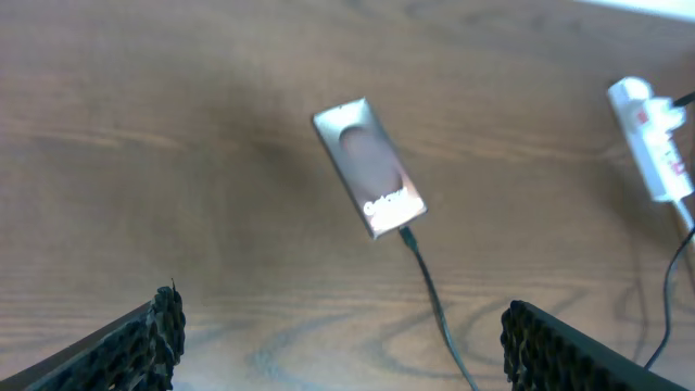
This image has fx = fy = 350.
farther object (the point at 649,285 | the point at 611,48):
the point at 611,48
true distance the point at 106,274 to the point at 649,285:
0.644 m
the point at 337,363 depth:
0.339 m
more distant: the point at 607,222 or the point at 258,320:
the point at 607,222
the point at 106,274 distance to camera:
0.314 m
camera-to-point at 20,143 distance:
0.331 m
distance the point at 337,363 to the point at 258,320:
0.086 m
